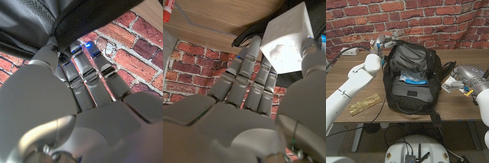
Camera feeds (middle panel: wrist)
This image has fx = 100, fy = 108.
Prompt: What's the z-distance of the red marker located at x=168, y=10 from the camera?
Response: Looks like 33.5 cm.

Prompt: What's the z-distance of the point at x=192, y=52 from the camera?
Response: Looks like 83.2 cm.

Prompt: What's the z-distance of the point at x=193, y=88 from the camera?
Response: Looks like 82.6 cm.

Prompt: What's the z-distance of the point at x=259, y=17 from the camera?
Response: Looks like 36.8 cm.

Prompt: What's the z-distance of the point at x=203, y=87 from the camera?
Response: Looks like 83.0 cm.

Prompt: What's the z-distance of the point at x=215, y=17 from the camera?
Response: Looks like 45.4 cm.

